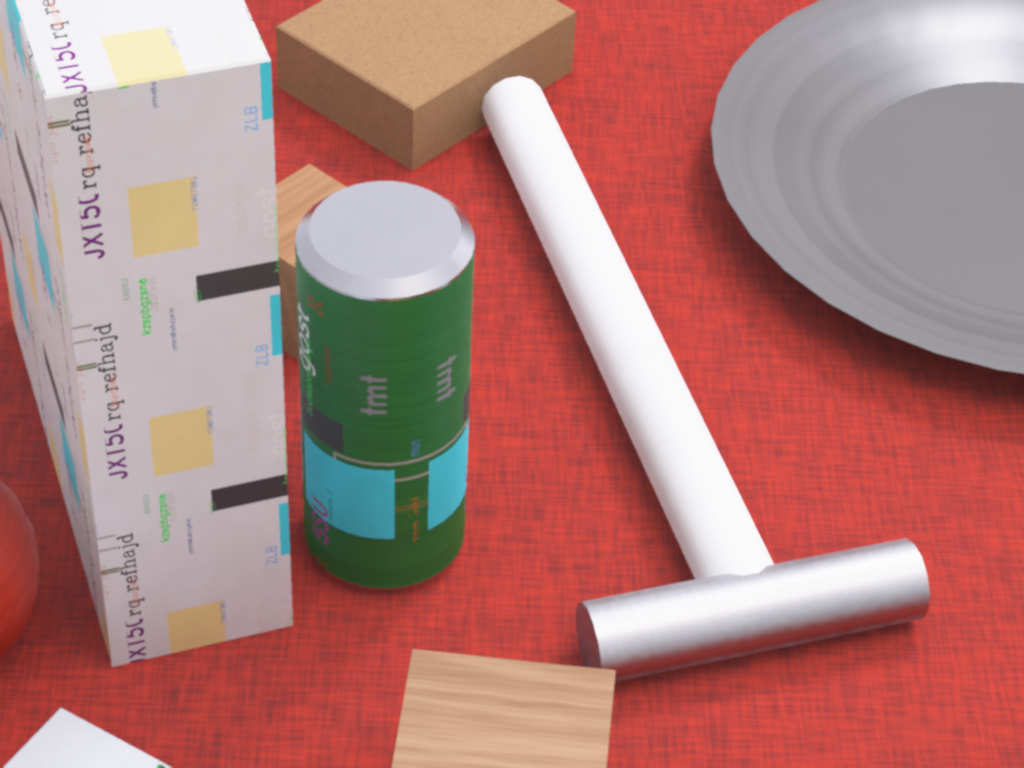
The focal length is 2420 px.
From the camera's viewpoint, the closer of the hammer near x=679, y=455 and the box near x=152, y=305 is the box.
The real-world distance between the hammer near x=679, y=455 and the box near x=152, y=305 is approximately 21.2 centimeters.
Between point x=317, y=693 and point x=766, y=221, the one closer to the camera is point x=317, y=693.
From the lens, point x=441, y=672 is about 68.9 centimeters away.
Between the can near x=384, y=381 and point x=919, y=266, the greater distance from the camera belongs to point x=919, y=266.
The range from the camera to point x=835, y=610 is 76.3 centimeters.
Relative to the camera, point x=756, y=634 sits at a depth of 75.8 centimeters.
